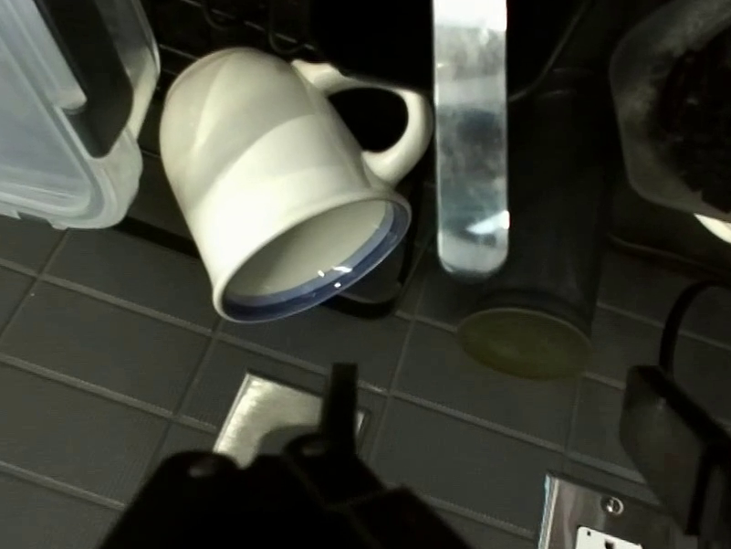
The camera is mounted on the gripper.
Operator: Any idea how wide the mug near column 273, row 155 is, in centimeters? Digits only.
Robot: 10.6
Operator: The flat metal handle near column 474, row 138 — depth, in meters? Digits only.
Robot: 0.156
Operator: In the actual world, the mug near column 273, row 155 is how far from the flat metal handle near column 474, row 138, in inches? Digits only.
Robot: 4.6
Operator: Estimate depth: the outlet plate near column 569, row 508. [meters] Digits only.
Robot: 0.342
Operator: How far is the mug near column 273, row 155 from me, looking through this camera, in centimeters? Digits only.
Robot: 25.3
